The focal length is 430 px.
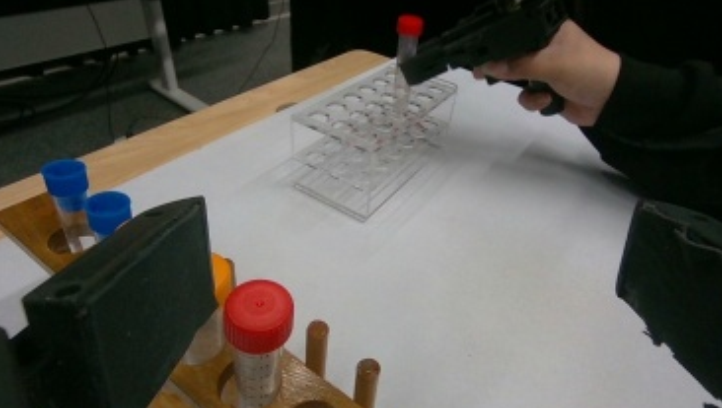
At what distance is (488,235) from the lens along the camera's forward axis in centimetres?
35.9

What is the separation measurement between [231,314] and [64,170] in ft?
0.392

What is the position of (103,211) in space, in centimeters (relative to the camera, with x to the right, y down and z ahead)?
(-10.3, 0.3, 17.5)

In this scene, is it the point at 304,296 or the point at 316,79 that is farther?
the point at 316,79

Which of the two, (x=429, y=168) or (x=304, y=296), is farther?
(x=429, y=168)

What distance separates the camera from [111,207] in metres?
0.177

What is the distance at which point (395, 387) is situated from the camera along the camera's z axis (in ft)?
0.822

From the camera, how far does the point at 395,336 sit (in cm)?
27.8

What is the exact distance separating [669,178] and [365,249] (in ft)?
0.918

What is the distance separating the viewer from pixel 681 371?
0.268m

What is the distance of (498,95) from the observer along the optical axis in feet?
1.902

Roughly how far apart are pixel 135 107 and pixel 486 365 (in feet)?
6.098

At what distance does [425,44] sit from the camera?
381 mm

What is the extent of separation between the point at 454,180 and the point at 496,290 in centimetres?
13.8

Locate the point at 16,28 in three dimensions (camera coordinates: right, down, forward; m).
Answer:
(-1.080, -0.552, 1.367)

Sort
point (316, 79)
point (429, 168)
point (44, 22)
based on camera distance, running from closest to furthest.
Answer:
point (429, 168) → point (316, 79) → point (44, 22)

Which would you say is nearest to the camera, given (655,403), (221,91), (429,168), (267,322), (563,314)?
(267,322)

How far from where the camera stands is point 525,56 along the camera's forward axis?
1.128 ft

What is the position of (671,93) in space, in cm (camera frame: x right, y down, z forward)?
(25.6, -9.1, 34.1)

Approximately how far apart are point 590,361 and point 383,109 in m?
0.247

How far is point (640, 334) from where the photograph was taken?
0.288 metres

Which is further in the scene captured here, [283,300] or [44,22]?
[44,22]

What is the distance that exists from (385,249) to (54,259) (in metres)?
0.213
